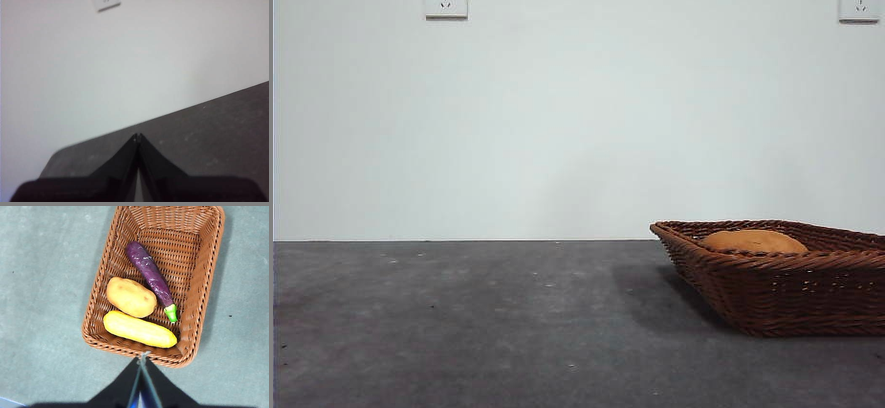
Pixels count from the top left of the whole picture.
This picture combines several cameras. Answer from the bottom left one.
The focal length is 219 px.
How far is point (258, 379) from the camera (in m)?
0.375
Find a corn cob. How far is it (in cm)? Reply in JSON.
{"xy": [140, 329], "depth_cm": 36.5}
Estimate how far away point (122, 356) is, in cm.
41.3
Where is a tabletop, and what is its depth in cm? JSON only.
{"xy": [32, 300], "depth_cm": 45.9}
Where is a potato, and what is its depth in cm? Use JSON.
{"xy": [131, 296], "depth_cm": 35.8}
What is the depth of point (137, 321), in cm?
36.9
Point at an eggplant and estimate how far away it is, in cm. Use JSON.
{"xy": [150, 275], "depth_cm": 38.0}
